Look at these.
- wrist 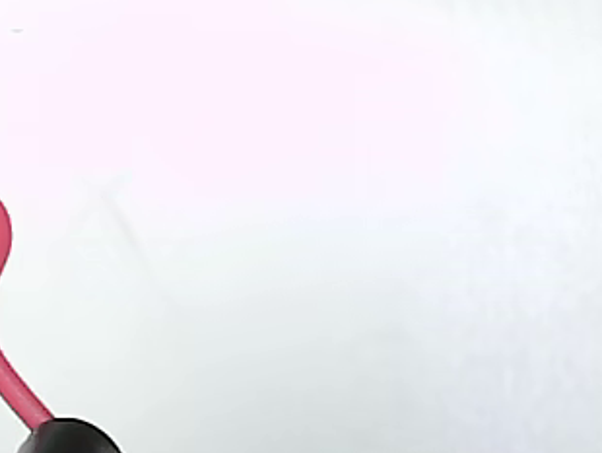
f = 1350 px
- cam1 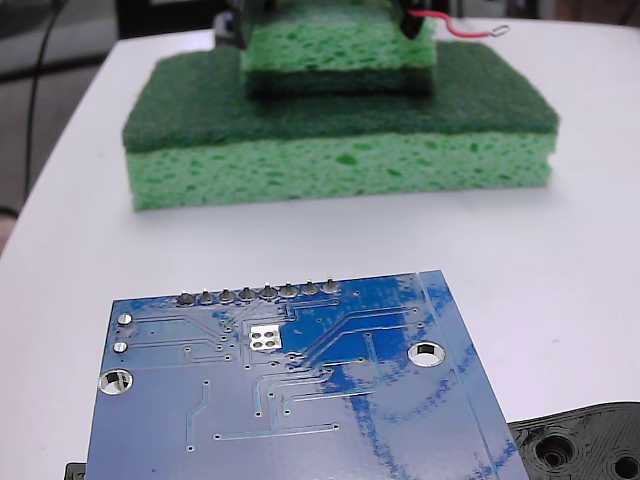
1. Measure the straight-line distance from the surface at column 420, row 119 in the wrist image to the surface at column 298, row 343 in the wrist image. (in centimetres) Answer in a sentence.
They're about 5.2 cm apart.
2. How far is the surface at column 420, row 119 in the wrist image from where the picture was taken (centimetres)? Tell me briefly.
Around 26.7 cm.
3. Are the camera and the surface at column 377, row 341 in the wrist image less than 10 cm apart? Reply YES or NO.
NO
